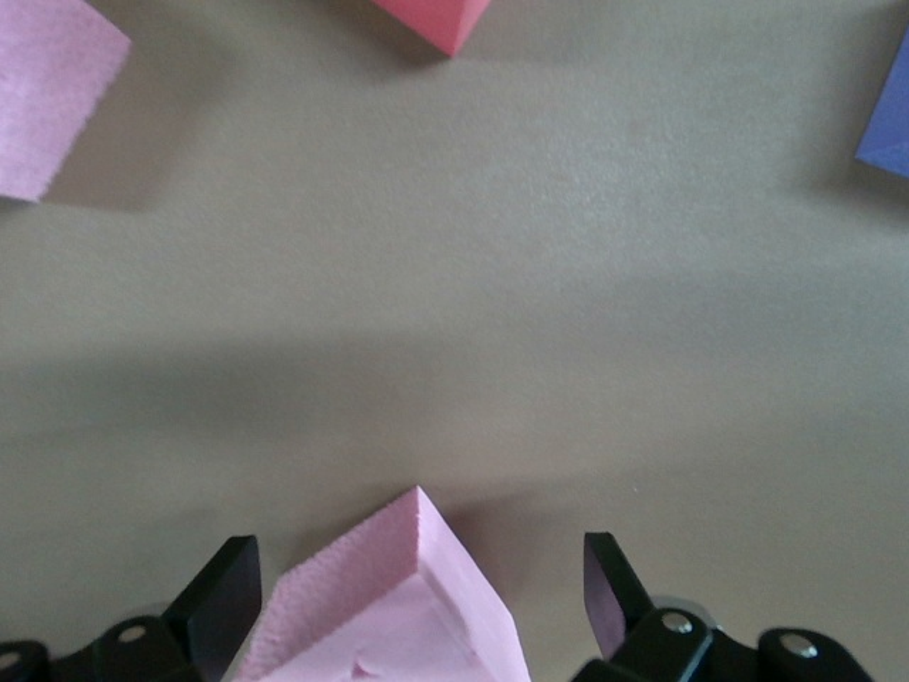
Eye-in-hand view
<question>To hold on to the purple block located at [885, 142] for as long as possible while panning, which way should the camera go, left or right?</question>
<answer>right</answer>
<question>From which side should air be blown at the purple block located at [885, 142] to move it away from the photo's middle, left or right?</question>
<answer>left</answer>
